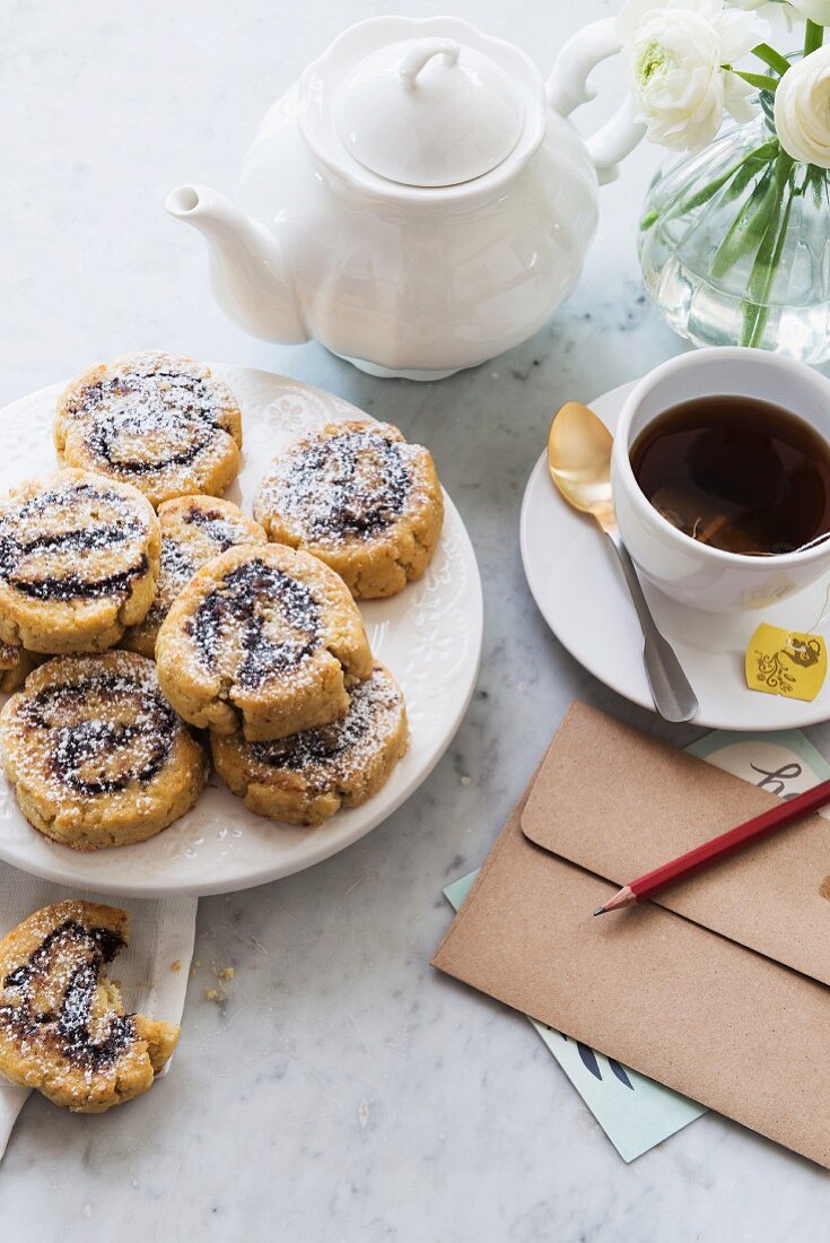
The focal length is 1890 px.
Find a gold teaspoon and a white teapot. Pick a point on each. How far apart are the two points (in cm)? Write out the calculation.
Gold teaspoon: pixel (595, 498), depth: about 76.6 cm
White teapot: pixel (412, 197), depth: about 70.0 cm
Difference in the image plane: about 13.0 cm
Depth difference = 76.6 - 70.0 = 6.6 cm
Straight-line distance = sqrt(difference in the image plane^2 + depth difference^2) = sqrt(13.0^2 + 6.6^2) = 14.6 cm
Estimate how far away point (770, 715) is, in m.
0.723
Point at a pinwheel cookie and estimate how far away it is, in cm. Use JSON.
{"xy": [262, 644], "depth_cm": 67.4}
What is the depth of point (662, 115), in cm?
66.3
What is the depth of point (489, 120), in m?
0.706
